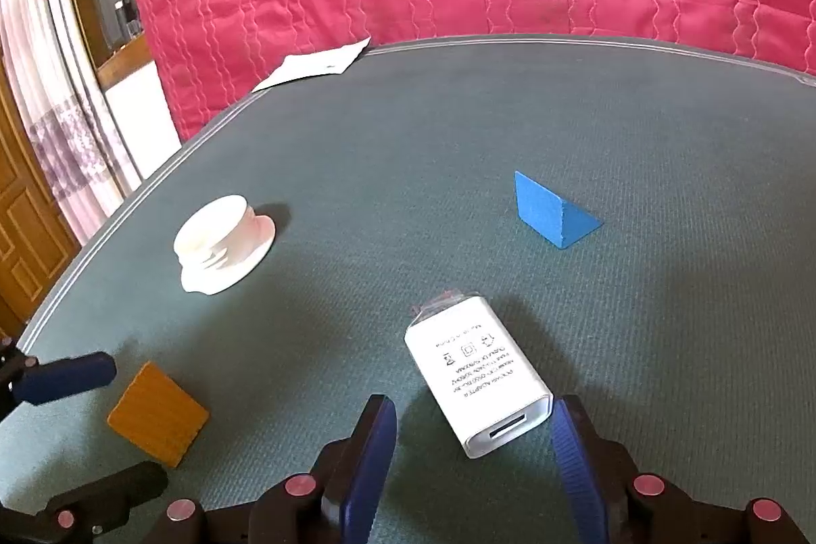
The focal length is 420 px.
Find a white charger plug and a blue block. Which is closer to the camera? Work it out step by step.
White charger plug: pixel (490, 395), depth: about 11.1 cm
Blue block: pixel (558, 218), depth: about 16.5 cm
Depths: 11.1 < 16.5
Closer: white charger plug
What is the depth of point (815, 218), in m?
0.169
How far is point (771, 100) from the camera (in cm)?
26.3
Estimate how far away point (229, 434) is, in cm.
13.5
